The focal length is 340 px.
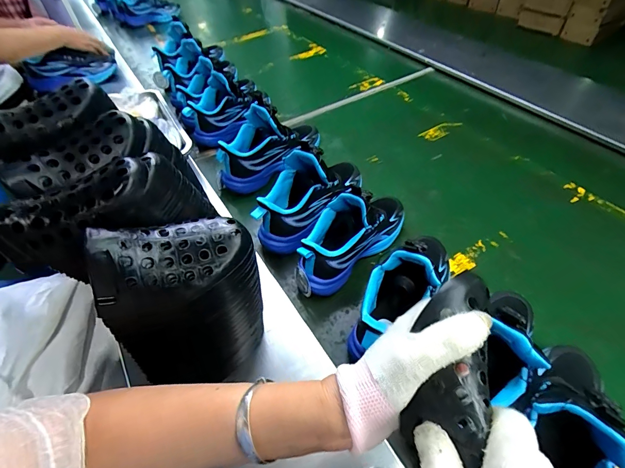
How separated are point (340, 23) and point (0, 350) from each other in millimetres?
1332

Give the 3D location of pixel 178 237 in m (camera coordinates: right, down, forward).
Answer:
(-0.130, 0.004, 0.328)

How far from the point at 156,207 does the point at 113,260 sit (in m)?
0.08

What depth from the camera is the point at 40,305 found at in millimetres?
571

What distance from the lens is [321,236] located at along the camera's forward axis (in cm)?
54.2

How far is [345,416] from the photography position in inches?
8.56

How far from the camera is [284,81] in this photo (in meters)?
1.14

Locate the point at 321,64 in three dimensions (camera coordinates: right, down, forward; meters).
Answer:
(0.029, -0.580, 1.156)

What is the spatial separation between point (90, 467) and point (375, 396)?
20.9 cm

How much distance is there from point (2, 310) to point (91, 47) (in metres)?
0.88

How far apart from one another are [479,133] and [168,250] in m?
0.78

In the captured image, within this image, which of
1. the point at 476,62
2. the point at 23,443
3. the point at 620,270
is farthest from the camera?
the point at 476,62

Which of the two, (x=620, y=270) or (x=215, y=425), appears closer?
(x=215, y=425)

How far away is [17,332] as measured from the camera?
1.812ft

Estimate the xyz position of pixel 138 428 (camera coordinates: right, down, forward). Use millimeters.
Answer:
(-126, 141, 245)

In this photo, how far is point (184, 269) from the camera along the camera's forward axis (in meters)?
0.32

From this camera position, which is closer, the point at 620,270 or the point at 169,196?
the point at 169,196

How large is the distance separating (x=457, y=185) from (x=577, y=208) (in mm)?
222

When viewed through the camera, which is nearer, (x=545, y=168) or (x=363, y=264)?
(x=363, y=264)

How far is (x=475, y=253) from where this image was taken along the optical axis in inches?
22.94

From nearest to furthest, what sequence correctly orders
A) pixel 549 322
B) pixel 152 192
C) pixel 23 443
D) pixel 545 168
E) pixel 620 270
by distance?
pixel 23 443
pixel 152 192
pixel 549 322
pixel 620 270
pixel 545 168

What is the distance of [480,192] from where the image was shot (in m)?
0.68

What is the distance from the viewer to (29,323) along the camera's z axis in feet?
1.81
